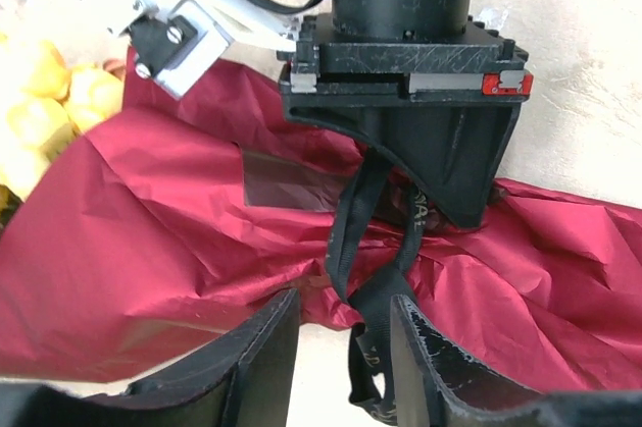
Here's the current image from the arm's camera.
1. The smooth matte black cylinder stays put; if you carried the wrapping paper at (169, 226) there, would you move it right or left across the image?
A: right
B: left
A
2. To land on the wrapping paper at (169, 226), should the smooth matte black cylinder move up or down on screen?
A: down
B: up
A
